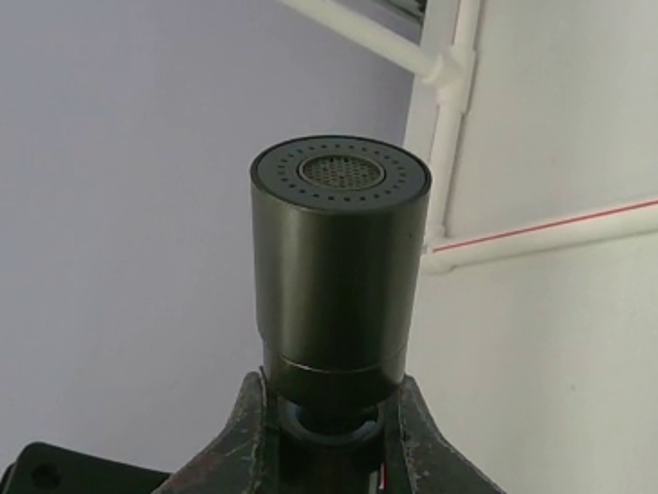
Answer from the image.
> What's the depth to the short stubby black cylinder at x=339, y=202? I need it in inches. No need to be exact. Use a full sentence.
The estimated depth of the short stubby black cylinder at x=339, y=202 from the camera is 4 inches.
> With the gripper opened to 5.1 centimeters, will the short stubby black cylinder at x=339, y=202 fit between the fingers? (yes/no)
Yes.
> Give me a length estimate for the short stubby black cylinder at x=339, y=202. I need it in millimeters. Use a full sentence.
The physical length of the short stubby black cylinder at x=339, y=202 comes to roughly 46 millimeters.
